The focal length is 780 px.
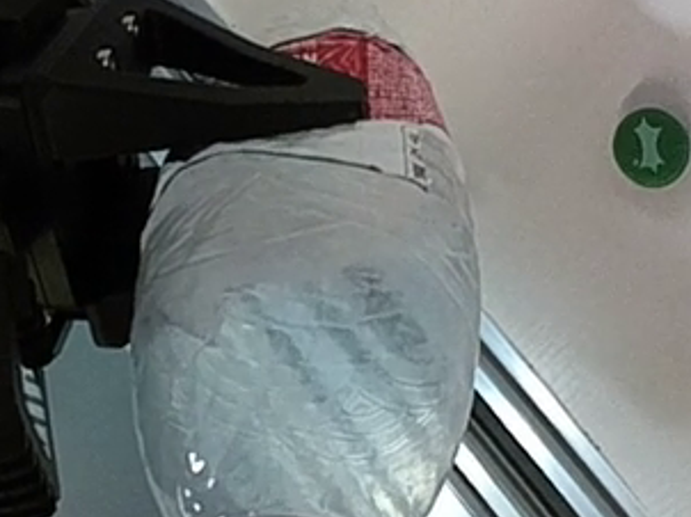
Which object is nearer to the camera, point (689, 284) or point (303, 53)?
point (303, 53)

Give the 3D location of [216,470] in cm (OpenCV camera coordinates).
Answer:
(-1.9, 3.1, 11.2)

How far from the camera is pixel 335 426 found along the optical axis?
0.12m

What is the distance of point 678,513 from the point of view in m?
0.28

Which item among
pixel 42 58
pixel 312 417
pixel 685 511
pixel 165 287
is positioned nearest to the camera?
pixel 312 417

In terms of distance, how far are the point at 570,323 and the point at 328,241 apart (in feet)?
0.63

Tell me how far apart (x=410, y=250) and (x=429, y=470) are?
1.66 inches

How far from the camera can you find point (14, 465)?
0.12 m

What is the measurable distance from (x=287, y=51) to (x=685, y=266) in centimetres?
17.5

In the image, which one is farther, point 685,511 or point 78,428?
point 78,428

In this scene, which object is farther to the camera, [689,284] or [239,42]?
[689,284]

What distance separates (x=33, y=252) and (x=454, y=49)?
215 mm

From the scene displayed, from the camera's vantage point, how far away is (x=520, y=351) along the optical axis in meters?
0.32

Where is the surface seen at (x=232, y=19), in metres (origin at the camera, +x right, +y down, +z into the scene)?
(-0.059, -0.127, 0.397)

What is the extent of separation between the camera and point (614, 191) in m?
0.30

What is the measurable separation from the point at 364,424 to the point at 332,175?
0.06 metres

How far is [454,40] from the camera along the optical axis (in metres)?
0.33

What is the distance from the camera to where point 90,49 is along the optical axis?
0.17m

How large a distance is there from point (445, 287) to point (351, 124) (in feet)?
0.17

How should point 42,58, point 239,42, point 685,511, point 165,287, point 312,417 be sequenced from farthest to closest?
point 685,511, point 239,42, point 42,58, point 165,287, point 312,417

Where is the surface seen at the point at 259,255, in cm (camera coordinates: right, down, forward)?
(-1.5, -0.1, 14.0)

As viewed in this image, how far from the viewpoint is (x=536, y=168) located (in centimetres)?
31.4

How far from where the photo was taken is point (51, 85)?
16.1 centimetres
